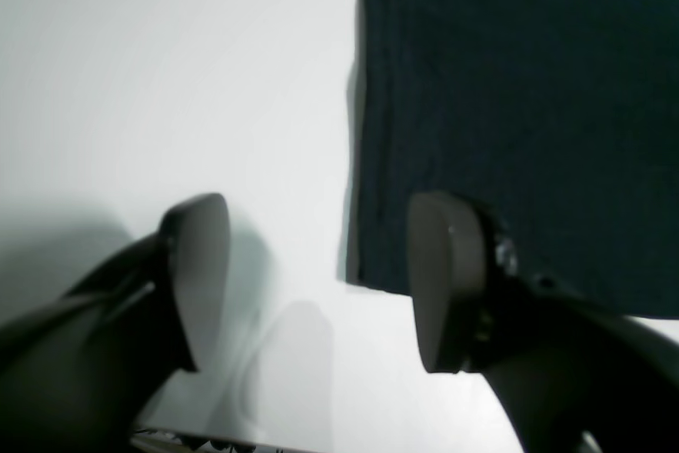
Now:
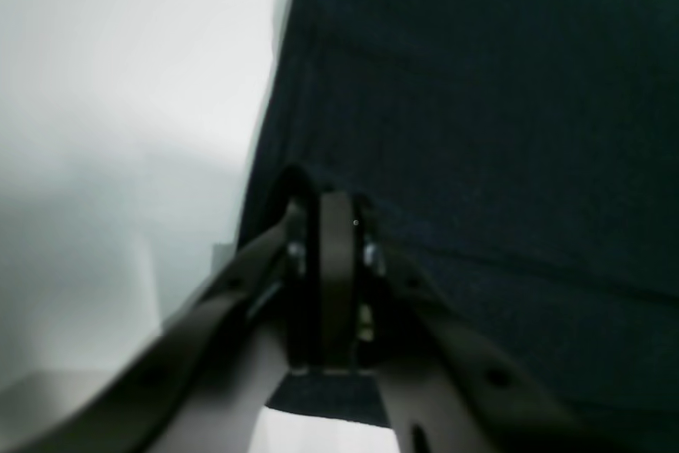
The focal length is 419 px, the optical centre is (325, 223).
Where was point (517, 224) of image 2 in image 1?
out of view
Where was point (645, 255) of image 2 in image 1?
[625, 13]
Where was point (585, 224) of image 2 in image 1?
out of view
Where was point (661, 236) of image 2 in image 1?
[635, 3]
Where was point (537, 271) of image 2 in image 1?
[541, 8]
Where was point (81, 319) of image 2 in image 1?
out of view
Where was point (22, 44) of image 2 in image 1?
out of view
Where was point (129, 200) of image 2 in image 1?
out of view
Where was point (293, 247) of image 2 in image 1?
on the gripper
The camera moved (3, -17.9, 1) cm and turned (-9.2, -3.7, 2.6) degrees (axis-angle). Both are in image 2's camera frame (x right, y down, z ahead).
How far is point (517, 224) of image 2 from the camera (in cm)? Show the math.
Same point in image 1: out of view, so can't triangulate
Estimated depth ≈ 19.1 cm
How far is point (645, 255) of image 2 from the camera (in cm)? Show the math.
Same point in image 1: (625, 13)
Lens distortion: small
Without the rotation = (625, 13) rotated by (9.2, 3.7, -2.6) degrees = (691, -111)
Shift in y = -111 - 255 = -366 px
Pixels from centre = -111 - 223 = -334 px
Depth = (focal length × move down - pixels from centre × move ahead) / shift = (419 × (-17.9) - (-334) × 1) / (-366) = (-7500.1 - (-334)) / (-366) = -7166.1 / (-366) = 19.6 cm
